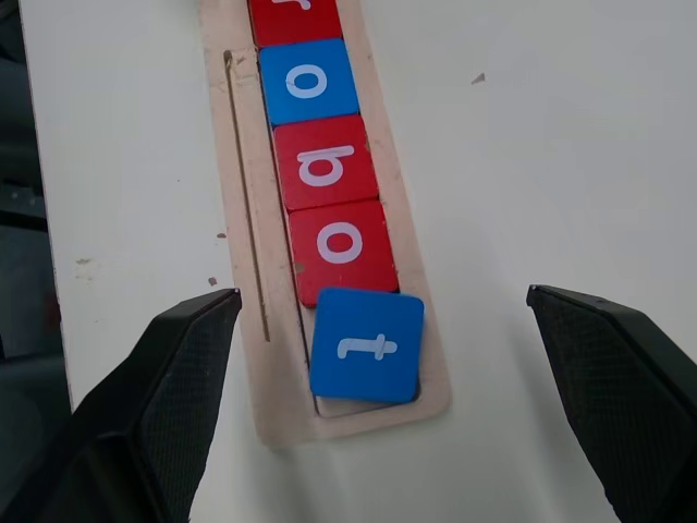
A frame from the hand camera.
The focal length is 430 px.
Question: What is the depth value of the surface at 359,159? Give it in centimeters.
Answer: It's roughly 14.2cm from the lens.

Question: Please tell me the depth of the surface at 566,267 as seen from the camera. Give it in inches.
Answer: About 5.8in.

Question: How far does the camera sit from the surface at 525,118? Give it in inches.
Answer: Maybe 6.2in.

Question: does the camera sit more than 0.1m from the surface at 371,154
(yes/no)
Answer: Yes.

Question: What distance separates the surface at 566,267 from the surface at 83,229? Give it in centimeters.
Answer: 16.5cm

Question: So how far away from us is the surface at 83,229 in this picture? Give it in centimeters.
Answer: About 14.6cm.

